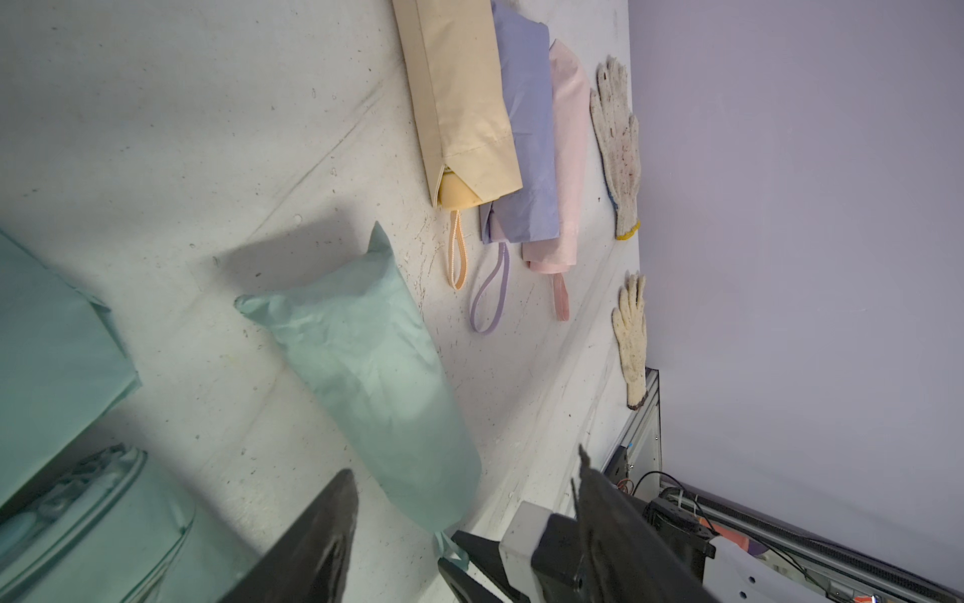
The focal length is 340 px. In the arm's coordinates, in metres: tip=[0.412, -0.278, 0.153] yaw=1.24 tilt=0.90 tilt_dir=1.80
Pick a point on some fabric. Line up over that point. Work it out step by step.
Fabric: at (346, 325)
Going straight down, the gripper lands at: (298, 389)
Gap right in the picture ≈ 0.007 m
Gap up in the picture ≈ 0.035 m
Picture right, in the arm's axes = (cos(yaw), sin(yaw)) = (cos(1.24), sin(1.24)) = (0.325, 0.946)
Picture up, in the arm's axes = (-sin(yaw), cos(yaw)) = (-0.946, 0.325)
Move = gap right × picture right + gap up × picture up = 0.007 × (0.325, 0.946) + 0.035 × (-0.946, 0.325) = (-0.031, 0.018) m
New position = tip + move = (0.412, -0.278) + (-0.031, 0.018) = (0.381, -0.260) m
Distance to move = √((-0.031)² + 0.018²) = 0.036 m
Lined up to begin with (within 0.02 m)? 0.036 ≥ 0.02, so no
